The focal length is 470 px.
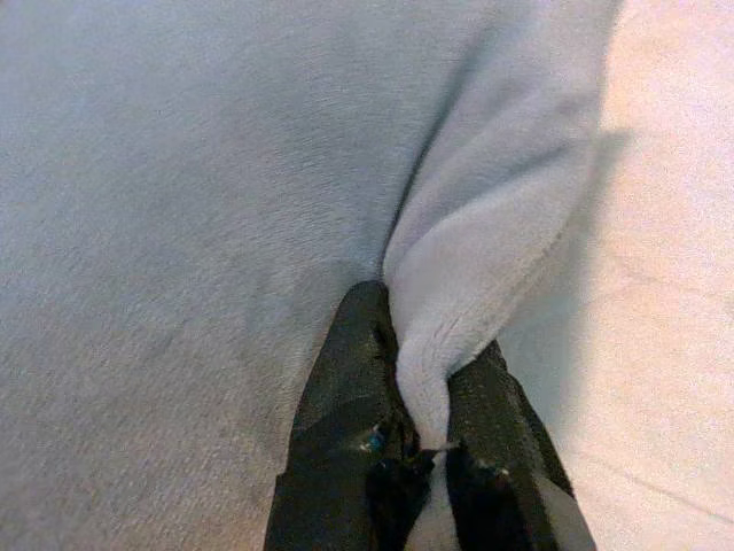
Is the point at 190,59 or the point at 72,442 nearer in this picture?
the point at 72,442

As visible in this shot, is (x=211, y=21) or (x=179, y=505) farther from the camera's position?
(x=211, y=21)

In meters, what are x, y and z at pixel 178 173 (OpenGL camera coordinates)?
(-0.040, 0.021, -0.100)

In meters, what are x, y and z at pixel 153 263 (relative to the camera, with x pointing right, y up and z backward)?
(-0.042, 0.002, -0.091)

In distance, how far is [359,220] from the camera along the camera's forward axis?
0.101 metres

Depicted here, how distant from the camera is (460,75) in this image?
10.2cm

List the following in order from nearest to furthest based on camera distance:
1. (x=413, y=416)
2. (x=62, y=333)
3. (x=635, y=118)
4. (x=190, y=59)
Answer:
(x=413, y=416)
(x=62, y=333)
(x=190, y=59)
(x=635, y=118)

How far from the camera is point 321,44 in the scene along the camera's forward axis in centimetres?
10.3

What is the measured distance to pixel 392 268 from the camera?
0.092 m

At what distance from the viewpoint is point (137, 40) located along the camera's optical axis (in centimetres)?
11.1

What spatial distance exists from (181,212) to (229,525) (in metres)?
0.060

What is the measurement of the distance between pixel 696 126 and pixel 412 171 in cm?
32.7

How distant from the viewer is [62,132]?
0.106 metres

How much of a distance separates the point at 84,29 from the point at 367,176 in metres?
0.081

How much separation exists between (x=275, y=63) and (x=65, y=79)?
2.05 inches

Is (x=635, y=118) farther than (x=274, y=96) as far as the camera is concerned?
Yes

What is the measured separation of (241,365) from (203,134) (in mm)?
51

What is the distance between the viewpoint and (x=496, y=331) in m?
0.071

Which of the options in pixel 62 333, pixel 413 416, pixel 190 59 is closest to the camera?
pixel 413 416

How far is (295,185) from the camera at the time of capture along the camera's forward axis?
0.330ft

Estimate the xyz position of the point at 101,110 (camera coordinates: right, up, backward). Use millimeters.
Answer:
(-61, 37, -107)

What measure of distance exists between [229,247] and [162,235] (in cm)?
1.4

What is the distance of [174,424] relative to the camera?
84mm
